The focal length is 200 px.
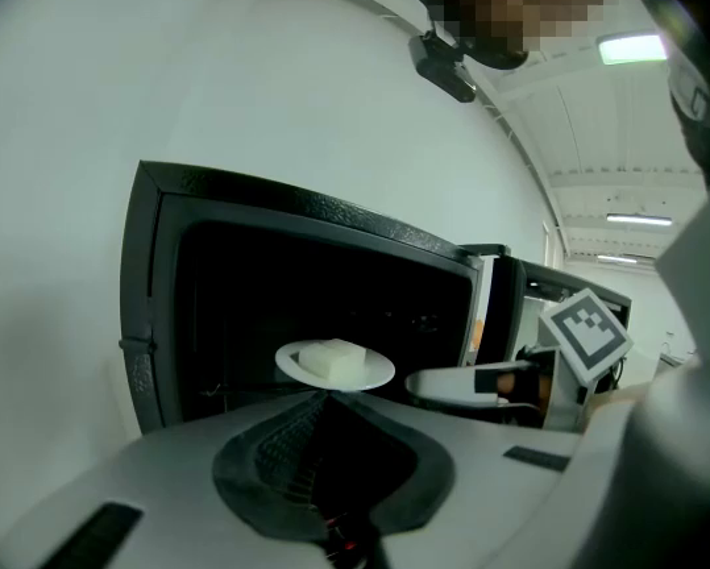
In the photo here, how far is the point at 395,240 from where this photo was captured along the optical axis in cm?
16.6

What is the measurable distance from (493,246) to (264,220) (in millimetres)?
261

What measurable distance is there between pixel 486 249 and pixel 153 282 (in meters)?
0.325

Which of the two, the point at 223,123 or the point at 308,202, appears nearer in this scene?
the point at 308,202

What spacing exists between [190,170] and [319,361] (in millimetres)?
206

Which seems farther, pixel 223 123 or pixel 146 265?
pixel 223 123

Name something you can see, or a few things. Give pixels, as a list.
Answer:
- plate (364, 381)

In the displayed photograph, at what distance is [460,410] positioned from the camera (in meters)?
0.135

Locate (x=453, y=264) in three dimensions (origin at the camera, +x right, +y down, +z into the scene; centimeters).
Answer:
(11.4, -2.4, 22.0)

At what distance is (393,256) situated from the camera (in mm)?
168

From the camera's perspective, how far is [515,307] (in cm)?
22.1

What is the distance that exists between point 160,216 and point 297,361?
203mm

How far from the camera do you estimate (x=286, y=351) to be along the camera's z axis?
238 mm

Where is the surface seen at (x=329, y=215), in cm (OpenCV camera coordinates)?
(-1.6, -4.7, 13.1)

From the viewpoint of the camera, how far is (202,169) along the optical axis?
84 mm

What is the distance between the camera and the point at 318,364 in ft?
0.689

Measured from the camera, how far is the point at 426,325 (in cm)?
28.9

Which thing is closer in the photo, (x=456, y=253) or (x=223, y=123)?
(x=456, y=253)
